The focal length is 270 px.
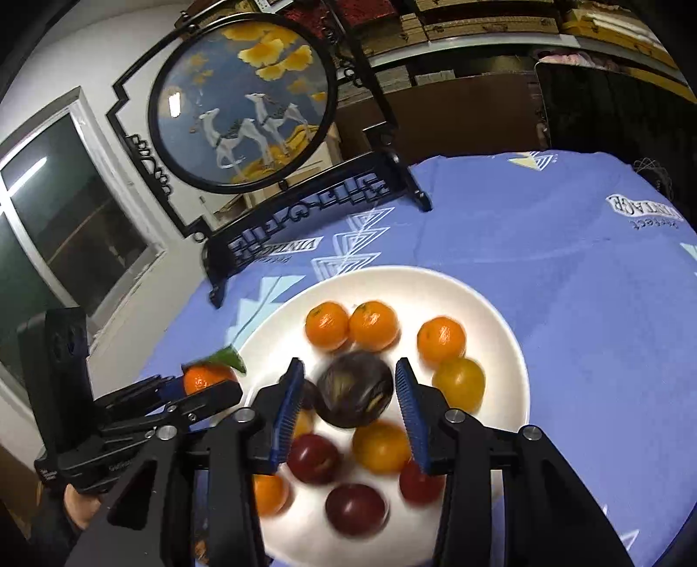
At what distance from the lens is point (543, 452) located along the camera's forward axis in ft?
0.178

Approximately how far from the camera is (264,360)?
25.8 centimetres

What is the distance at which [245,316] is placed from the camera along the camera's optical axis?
1.176 feet

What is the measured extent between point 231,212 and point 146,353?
0.910 meters

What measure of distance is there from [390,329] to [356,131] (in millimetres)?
1081

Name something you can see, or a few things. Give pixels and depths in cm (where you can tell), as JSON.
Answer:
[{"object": "yellow-orange fruit", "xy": [460, 384], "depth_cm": 14.8}, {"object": "white plate", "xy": [470, 314], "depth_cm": 19.2}, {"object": "dark round fruit", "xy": [354, 389]}, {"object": "round deer screen", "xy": [244, 114], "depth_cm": 31.1}, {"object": "blue tablecloth", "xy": [545, 244], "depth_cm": 23.7}]

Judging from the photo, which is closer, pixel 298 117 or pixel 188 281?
pixel 298 117

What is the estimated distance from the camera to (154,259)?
1104mm

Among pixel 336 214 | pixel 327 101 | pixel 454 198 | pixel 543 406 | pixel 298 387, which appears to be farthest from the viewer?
pixel 336 214

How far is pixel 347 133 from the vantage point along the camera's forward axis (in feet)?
3.336

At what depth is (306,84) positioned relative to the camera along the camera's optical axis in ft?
0.978

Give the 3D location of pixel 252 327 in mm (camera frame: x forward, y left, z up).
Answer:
(336, 130, -40)

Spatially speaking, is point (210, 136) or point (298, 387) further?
point (210, 136)

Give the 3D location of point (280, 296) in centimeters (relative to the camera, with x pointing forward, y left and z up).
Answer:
(36.2, 9.7, 0.1)

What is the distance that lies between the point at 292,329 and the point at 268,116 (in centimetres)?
31.3

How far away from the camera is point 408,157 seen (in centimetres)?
100.7

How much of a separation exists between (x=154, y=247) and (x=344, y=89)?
1193mm

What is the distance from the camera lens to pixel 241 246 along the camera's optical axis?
450mm
